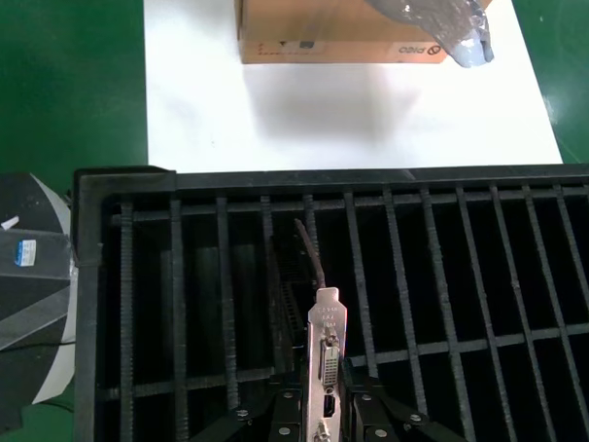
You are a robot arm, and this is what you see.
Tell which is farther away: the spot at <570, 70> or the spot at <130, 211>.
=> The spot at <570, 70>.
From where the camera stands, is the spot at <79, 174> or the spot at <27, 149> closer?
=> The spot at <79, 174>.
How far does the camera sit from the spot at <504, 90>? Report lengths in cm.
=> 58.3cm.
How much distance separates the camera from the spot at <394, 94>? Report lengths in cm.
=> 54.9cm.
What's the distance to the spot at <171, 231> from the camera position? Report lengths in cm.
=> 32.6cm.
How far would I have to move to get from the spot at <504, 90> to the spot at <79, 174> in a straight line? Report lengths in cm.
=> 59.5cm.
